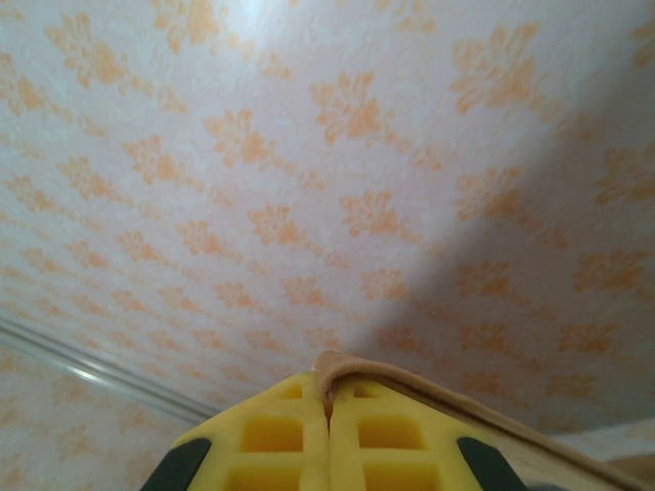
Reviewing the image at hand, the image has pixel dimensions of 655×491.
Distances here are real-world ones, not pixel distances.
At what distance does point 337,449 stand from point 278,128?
0.27 metres

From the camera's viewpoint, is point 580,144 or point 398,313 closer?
point 580,144

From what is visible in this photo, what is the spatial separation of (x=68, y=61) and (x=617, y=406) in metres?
0.63

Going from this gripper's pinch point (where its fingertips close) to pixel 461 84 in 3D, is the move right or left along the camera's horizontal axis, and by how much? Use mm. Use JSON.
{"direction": "right", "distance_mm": 79}

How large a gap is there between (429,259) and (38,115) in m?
0.37

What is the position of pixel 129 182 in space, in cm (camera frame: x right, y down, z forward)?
(-19.4, -5.7, 38.1)

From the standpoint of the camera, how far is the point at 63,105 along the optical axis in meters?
0.33

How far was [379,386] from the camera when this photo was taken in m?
0.08

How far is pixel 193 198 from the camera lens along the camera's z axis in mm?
375

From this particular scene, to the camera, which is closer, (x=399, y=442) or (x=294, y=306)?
(x=399, y=442)

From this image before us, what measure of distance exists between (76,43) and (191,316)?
351 mm

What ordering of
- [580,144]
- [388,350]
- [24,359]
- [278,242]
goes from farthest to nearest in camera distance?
1. [24,359]
2. [388,350]
3. [278,242]
4. [580,144]

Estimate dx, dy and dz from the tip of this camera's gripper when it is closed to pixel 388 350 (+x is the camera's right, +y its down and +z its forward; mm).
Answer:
(67, 94, 386)

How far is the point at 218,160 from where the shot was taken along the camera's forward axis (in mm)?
335

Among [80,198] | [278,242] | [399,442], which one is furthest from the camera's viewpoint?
[80,198]

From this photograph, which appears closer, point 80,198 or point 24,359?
point 80,198

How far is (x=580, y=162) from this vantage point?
0.26m

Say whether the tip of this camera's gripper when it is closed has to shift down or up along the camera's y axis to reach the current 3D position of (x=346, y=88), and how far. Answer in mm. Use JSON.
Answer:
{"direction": "up", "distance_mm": 137}

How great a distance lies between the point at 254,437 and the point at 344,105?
0.24 m

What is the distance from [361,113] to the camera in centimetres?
27.4

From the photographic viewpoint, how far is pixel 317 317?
467 mm

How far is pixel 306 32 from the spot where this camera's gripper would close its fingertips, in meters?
0.23

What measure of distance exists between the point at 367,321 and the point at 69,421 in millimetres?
606

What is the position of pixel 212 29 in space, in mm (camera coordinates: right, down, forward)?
(-78, -139, 258)

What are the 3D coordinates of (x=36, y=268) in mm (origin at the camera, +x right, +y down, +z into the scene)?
(-411, 37, 551)

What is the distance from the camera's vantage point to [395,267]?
375 mm

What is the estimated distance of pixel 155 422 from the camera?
2.466 feet
